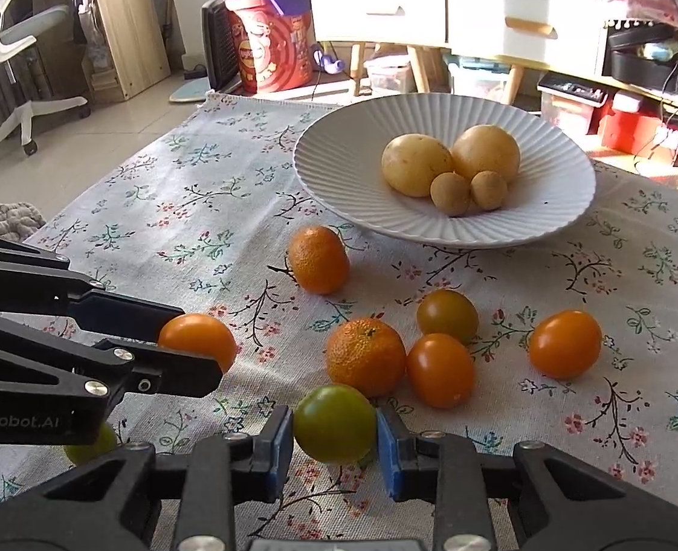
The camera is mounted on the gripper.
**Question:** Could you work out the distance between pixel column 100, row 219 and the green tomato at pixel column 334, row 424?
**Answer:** Approximately 11.7 in

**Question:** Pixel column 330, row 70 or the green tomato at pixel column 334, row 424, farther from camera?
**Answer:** Pixel column 330, row 70

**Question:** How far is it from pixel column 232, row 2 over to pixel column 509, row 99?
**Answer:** Approximately 34.3 in

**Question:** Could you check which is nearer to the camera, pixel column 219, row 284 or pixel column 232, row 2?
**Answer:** Pixel column 219, row 284

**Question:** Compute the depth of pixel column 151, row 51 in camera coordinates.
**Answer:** Approximately 64.6 in

